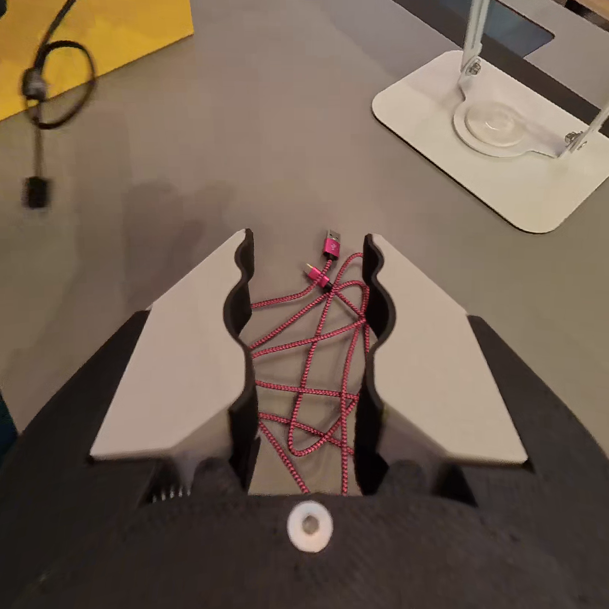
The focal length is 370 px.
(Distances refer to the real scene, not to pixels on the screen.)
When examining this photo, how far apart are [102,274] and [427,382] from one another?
0.30m

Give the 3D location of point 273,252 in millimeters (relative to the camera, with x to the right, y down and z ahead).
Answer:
(-27, -47, 320)

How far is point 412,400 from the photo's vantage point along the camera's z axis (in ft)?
0.24

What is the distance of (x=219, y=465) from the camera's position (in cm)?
6.3

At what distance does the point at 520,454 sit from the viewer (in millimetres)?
65

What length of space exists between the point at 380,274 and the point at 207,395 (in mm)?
59

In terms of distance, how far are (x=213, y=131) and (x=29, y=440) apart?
1.202ft

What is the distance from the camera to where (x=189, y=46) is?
414 millimetres

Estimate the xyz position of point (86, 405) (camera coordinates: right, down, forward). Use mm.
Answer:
(-41, 18, 72)

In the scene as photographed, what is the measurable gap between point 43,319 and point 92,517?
0.961ft

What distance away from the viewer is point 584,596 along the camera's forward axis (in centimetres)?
4.7

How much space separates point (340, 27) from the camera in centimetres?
43.5

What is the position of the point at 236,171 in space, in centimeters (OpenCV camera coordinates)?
(-6.7, -13.2, 35.1)

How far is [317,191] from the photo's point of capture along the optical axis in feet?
1.13

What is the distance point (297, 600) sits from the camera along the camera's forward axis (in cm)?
4.7

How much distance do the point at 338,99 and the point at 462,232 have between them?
0.658 feet

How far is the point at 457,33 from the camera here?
1.430 ft
